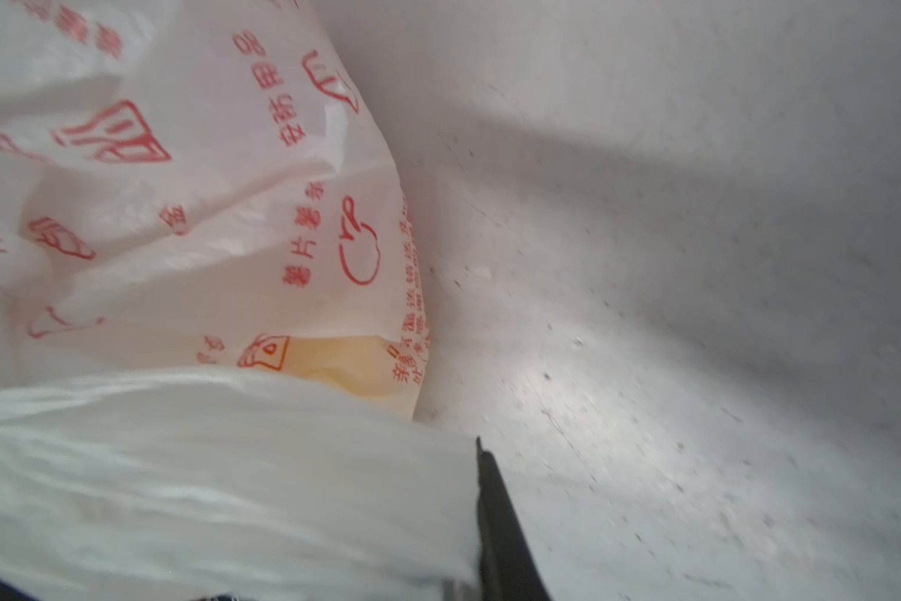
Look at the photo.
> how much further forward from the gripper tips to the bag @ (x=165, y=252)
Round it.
Estimated 3 centimetres.
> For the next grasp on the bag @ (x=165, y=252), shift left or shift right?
For the bag @ (x=165, y=252), it's left.
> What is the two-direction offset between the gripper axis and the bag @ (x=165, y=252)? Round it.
The gripper should go 8 centimetres left and 4 centimetres up.
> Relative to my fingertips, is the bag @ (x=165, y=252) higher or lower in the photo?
The bag @ (x=165, y=252) is higher in the photo.
